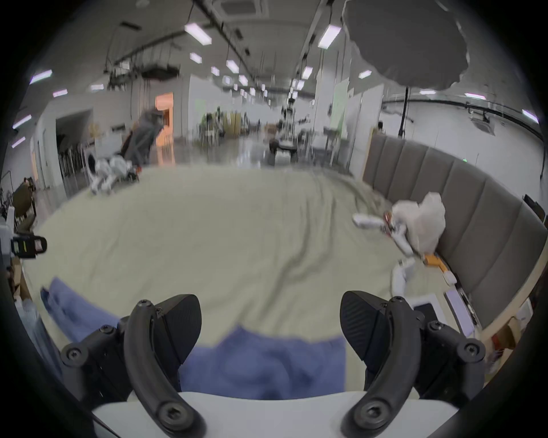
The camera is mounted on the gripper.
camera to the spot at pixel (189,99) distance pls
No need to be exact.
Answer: About 474 centimetres.
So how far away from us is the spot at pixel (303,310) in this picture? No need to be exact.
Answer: About 26 centimetres.
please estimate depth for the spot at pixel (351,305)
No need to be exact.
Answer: About 9 centimetres.
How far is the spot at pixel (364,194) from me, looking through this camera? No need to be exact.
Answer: About 73 centimetres.
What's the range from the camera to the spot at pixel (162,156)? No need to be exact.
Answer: About 376 centimetres.
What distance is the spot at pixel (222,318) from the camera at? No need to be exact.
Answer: About 23 centimetres.
